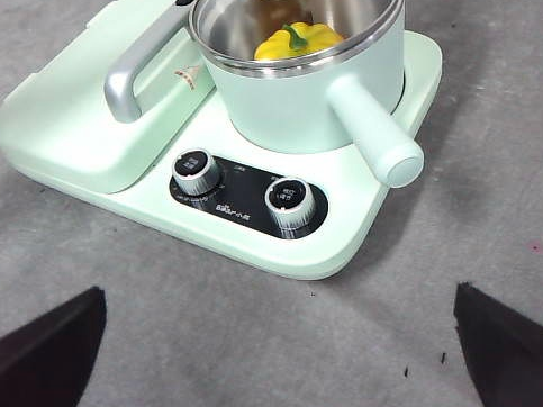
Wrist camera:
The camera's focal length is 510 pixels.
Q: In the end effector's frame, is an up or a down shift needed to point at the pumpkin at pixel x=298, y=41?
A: up
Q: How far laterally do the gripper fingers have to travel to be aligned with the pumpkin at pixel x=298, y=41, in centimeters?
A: right 1.5 cm
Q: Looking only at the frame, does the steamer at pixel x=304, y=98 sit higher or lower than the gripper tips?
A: higher
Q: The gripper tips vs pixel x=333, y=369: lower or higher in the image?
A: higher
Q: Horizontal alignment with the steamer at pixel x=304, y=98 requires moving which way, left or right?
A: right
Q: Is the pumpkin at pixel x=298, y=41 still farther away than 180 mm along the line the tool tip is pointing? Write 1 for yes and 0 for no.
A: 1
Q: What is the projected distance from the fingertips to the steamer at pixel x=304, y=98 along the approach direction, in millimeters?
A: 242 mm
